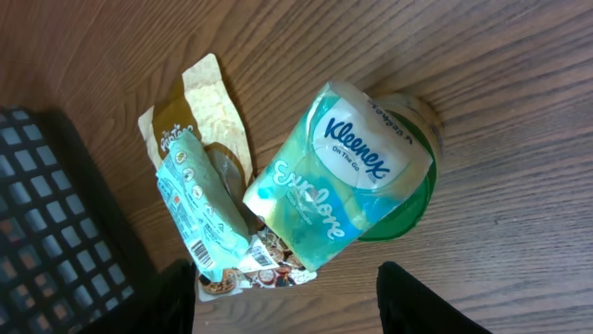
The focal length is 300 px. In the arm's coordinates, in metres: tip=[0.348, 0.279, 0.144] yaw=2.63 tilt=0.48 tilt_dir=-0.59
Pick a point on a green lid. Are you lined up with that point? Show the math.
Green lid: pixel (400, 221)
Going straight down, the gripper lands at: (336, 218)
Gap right in the picture ≈ 0.023 m
Gap up in the picture ≈ -0.010 m
Picture right, in the arm's axes = (cos(yaw), sin(yaw)) = (cos(2.63), sin(2.63)) = (-0.872, 0.490)
Picture up, in the arm's axes = (-sin(yaw), cos(yaw)) = (-0.490, -0.872)
Move = gap right · picture right + gap up · picture up = 0.023 · (-0.872, 0.490) + (-0.010) · (-0.490, -0.872) = (-0.015, 0.020) m
Goal = tip + move = (0.348, 0.279) + (-0.015, 0.020) = (0.333, 0.299) m
Length of the move = √((-0.015)² + 0.020²) = 0.025 m
Lined up (within 0.02 m)? 0.025 ≥ 0.02, so no
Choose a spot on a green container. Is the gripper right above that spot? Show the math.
Green container: pixel (409, 109)
Going straight down, the gripper lands at: (336, 218)
Gap right in the picture ≈ 0.014 m
Gap up in the picture ≈ 0.036 m
Picture right, in the arm's axes = (cos(yaw), sin(yaw)) = (cos(2.63), sin(2.63)) = (-0.872, 0.490)
Picture up, in the arm's axes = (-sin(yaw), cos(yaw)) = (-0.490, -0.872)
Move = gap right · picture right + gap up · picture up = 0.014 · (-0.872, 0.490) + 0.036 · (-0.490, -0.872) = (-0.030, -0.025) m
Goal = tip + move = (0.348, 0.279) + (-0.030, -0.025) = (0.318, 0.254) m
Length of the move = √((-0.030)² + (-0.025)²) = 0.039 m
Lined up (within 0.02 m)? 0.039 ≥ 0.02, so no
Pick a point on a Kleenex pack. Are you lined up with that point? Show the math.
Kleenex pack: pixel (346, 170)
Going straight down, the gripper lands at: (336, 218)
Gap right in the picture ≈ 0.003 m
Gap up in the picture ≈ 0.023 m
Picture right, in the arm's axes = (cos(yaw), sin(yaw)) = (cos(2.63), sin(2.63)) = (-0.872, 0.490)
Picture up, in the arm's axes = (-sin(yaw), cos(yaw)) = (-0.490, -0.872)
Move = gap right · picture right + gap up · picture up = 0.003 · (-0.872, 0.490) + 0.023 · (-0.490, -0.872) = (-0.014, -0.019) m
Goal = tip + move = (0.348, 0.279) + (-0.014, -0.019) = (0.334, 0.260) m
Length of the move = √((-0.014)² + (-0.019)²) = 0.024 m
Lined up (within 0.02 m)? 0.024 ≥ 0.02, so no
